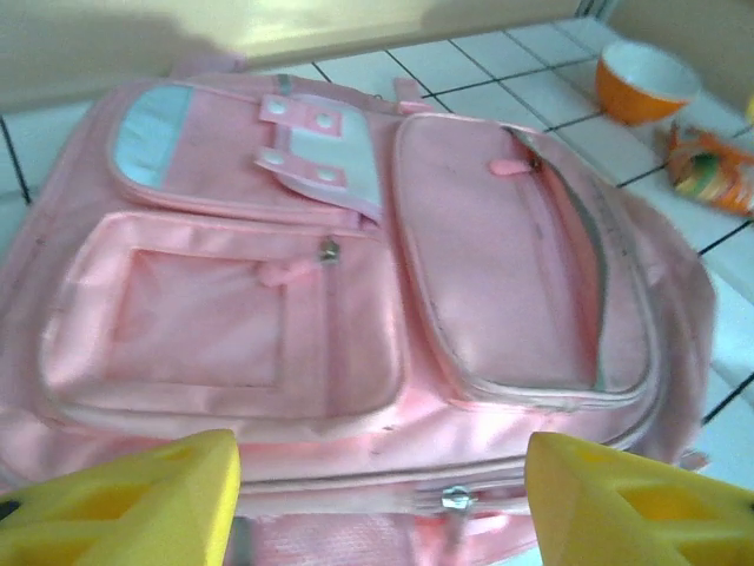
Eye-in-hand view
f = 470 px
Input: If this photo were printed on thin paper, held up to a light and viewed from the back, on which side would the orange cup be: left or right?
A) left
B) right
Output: A)
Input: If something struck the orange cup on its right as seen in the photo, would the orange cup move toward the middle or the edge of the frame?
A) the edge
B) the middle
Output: B)
